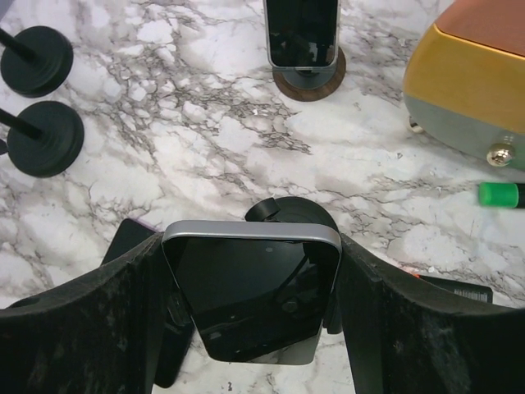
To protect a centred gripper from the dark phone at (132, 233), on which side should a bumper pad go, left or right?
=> Left.
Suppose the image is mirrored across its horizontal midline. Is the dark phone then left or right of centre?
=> Left.
